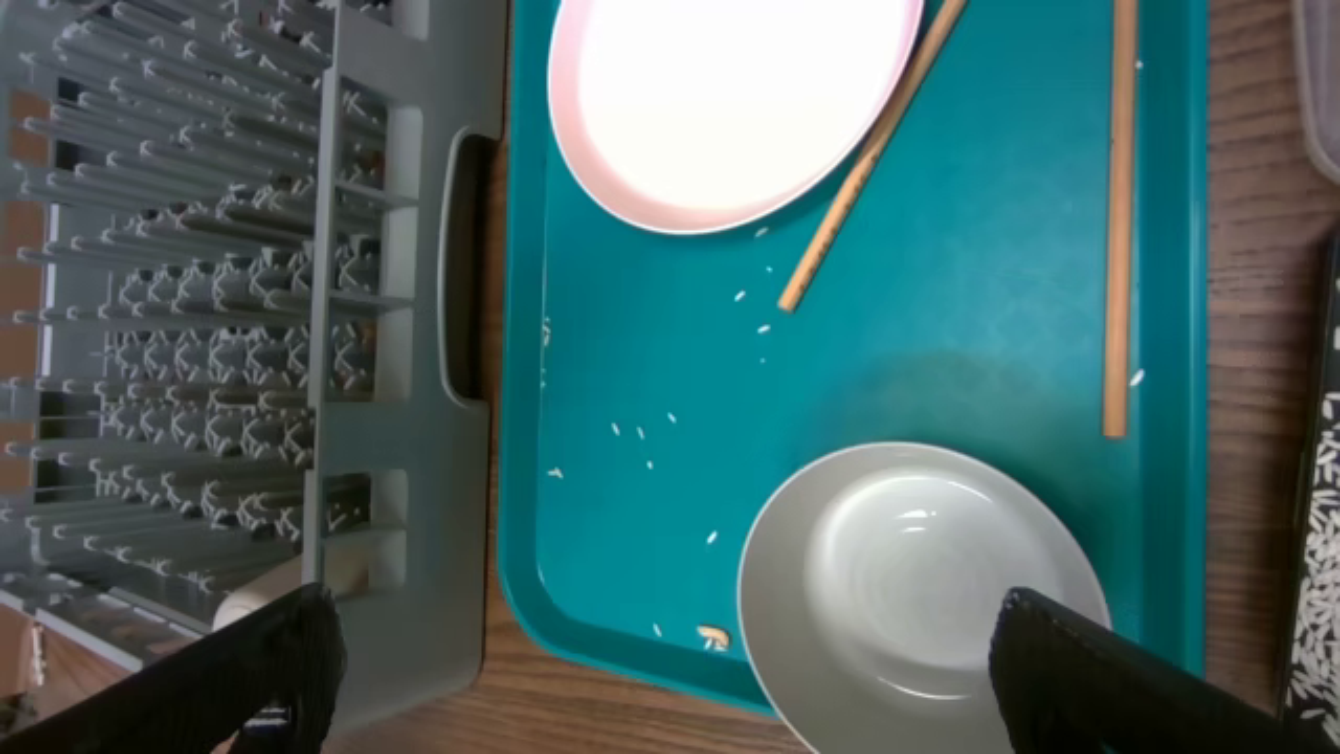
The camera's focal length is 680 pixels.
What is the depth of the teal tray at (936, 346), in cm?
29.3
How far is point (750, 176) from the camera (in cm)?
30.8
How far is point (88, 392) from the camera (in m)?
0.600
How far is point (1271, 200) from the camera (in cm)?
21.8
